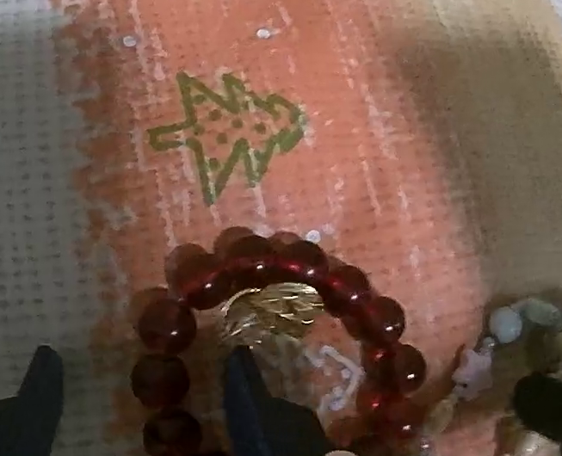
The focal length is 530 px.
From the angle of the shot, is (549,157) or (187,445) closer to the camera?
(187,445)

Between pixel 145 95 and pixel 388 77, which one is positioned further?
pixel 388 77

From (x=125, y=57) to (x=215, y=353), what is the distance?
0.278 feet

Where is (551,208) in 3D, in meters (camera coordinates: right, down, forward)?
(0.096, -0.007, 0.169)

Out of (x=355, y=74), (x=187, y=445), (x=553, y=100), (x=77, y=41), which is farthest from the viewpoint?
(x=553, y=100)

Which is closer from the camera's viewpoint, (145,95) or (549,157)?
(145,95)

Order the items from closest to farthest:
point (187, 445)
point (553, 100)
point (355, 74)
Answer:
point (187, 445) → point (355, 74) → point (553, 100)

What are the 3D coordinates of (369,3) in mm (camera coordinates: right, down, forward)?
(34, -76, 170)

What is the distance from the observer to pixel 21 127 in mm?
125

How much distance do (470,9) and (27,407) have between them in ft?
0.645

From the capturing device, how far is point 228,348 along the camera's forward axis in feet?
0.408

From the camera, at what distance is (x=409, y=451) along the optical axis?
0.129 m

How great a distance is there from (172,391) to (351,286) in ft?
0.169

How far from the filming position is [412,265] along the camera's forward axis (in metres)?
0.145

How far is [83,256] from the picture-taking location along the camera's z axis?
0.121 m

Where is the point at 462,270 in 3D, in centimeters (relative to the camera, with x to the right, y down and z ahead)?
(5.4, 1.2, 15.0)

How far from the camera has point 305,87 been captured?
152 mm

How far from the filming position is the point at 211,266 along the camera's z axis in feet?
0.413

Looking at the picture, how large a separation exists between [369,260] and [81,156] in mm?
81

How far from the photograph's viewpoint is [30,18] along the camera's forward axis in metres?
0.135

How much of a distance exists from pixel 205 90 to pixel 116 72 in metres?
0.025

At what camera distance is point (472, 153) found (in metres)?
0.164

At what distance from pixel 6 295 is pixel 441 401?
117 millimetres
